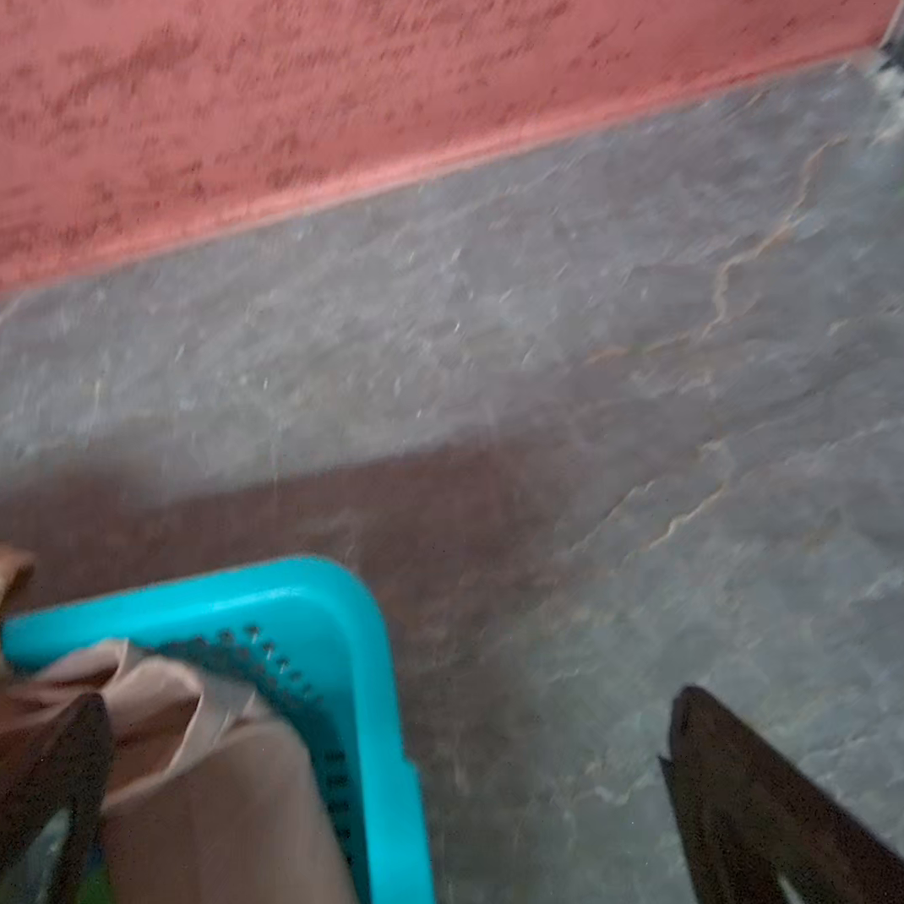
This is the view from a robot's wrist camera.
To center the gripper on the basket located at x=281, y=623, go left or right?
left
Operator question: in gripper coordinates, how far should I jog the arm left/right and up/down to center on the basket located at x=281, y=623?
1.3 in to the left; 2.7 in down
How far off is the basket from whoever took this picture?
about 8.0 in
